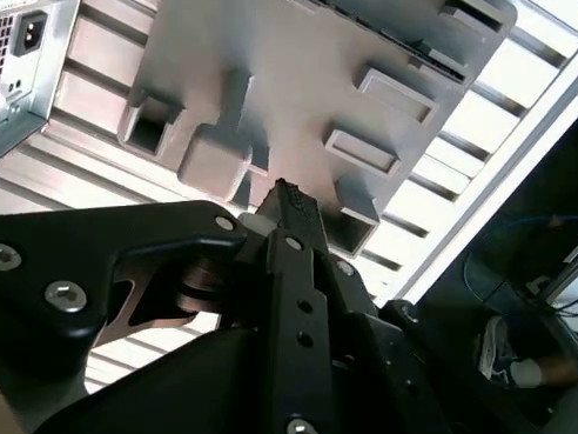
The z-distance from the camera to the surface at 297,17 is 31.5 centimeters.
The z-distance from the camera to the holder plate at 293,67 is 33.0 centimeters.
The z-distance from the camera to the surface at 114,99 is 34.2 centimeters.
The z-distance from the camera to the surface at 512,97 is 35.3 centimeters.
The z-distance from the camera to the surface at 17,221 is 8.3 centimeters.
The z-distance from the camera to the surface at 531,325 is 148.9 centimeters.
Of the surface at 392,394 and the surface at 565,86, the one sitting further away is the surface at 565,86.
